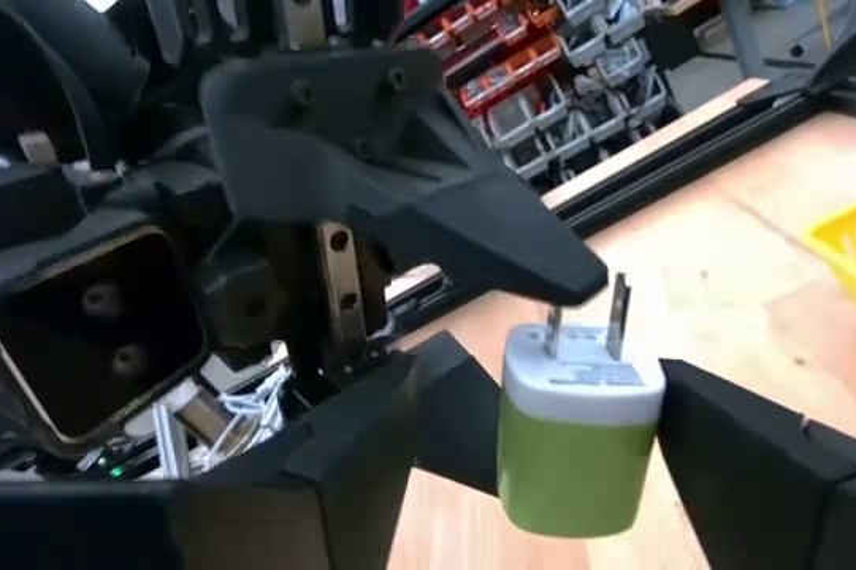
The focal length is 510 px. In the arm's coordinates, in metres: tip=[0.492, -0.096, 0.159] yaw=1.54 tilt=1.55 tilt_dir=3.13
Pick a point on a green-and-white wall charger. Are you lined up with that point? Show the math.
Green-and-white wall charger: at (579, 431)
Going straight down, the gripper lands at: (532, 374)
Gap right in the picture ≈ 0.006 m
Gap up in the picture ≈ -0.019 m
Picture right, in the arm's axes = (cos(yaw), sin(yaw)) = (cos(1.54), sin(1.54)) = (0.031, 1.000)
Picture up, in the arm's axes = (-sin(yaw), cos(yaw)) = (-1.000, 0.031)
Move = gap right × picture right + gap up × picture up = 0.006 × (0.031, 1.000) + (-0.019) × (-1.000, 0.031) = (0.019, 0.005) m
Target = tip + move = (0.492, -0.096) + (0.019, 0.005) = (0.511, -0.091) m
Length of the move = √(0.019² + 0.005²) = 0.01965 m
Lined up (within 0.02 m)? 0.01965 < 0.02, so yes
